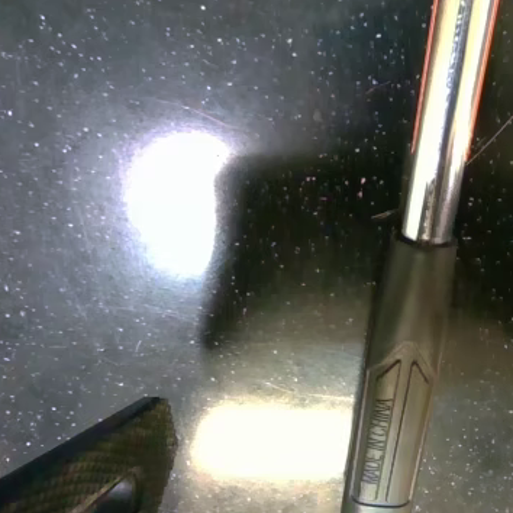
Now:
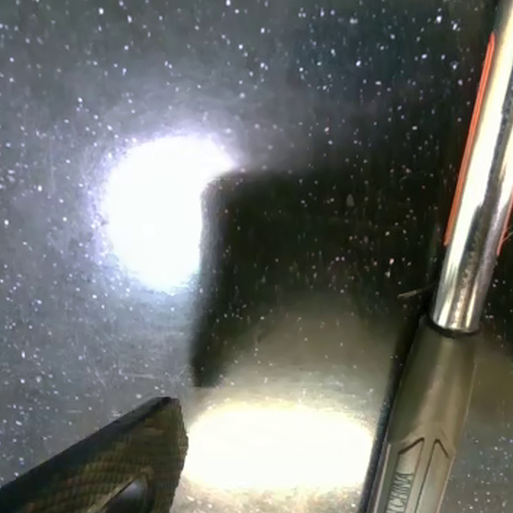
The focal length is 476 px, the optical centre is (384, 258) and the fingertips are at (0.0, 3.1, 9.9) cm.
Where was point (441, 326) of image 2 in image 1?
[411, 239]
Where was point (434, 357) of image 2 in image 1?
[406, 271]
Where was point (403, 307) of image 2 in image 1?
[378, 231]
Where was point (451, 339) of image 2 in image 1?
[422, 252]
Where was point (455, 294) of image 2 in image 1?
[424, 203]
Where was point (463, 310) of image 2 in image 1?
[432, 220]
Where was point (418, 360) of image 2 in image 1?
[391, 277]
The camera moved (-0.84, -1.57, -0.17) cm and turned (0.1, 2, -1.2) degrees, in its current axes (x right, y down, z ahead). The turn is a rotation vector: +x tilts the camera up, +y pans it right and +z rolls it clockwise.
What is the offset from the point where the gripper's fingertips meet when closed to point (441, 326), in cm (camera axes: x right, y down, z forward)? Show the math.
Match in image 1: (411, 239)
Lens distortion: small
Corrected for the turn = (411, 239) rotated by (-0.1, -2, 1.2) degrees = (395, 240)
Shift in y = 240 - 326 = -86 px
Pixels from centre = 240 - 258 = -18 px
Depth = (focal length * move down - pixels from centre * move ahead) / shift = (476 * (-1.57) - (-18) * (-0.17)) / (-86) = (-747.32 - 3.06) / (-86) = -750.38 / (-86) = 8.7 cm
Right of the camera = (x - centre x) * depth / focal length = (441 - 384) * 8.7 / 476 = 1.0 cm
Down from the camera = (y - centre y) * depth / focal length = (326 - 258) * 8.7 / 476 = 1.2 cm
Offset = (right, down, depth) - fingertips = (1.0, 1.2, 8.7) - (0.0, 3.1, 9.9) = (1.0, -1.9, -1.2) cm
If I closed now, would that point be between the fingertips? no
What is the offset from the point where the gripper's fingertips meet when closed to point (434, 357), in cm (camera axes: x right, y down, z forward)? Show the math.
Match in image 1: (406, 271)
Lens distortion: small
Corrected for the turn = (406, 271) rotated by (-0.1, -2, 1.2) degrees = (389, 272)
Shift in y = 272 - 357 = -85 px
Pixels from centre = 272 - 258 = 14 px
Depth = (focal length * move down - pixels from centre * move ahead) / shift = (476 * (-1.57) - 14 * (-0.17)) / (-85) = (-747.32 - (-2.38)) / (-85) = -744.94 / (-85) = 8.8 cm
Right of the camera = (x - centre x) * depth / focal length = (434 - 384) * 8.8 / 476 = 0.9 cm
Down from the camera = (y - centre y) * depth / focal length = (357 - 258) * 8.8 / 476 = 1.8 cm
Offset = (right, down, depth) - fingertips = (0.9, 1.8, 8.8) - (0.0, 3.1, 9.9) = (0.9, -1.3, -1.1) cm
If I closed now, would that point be between the fingertips? maybe
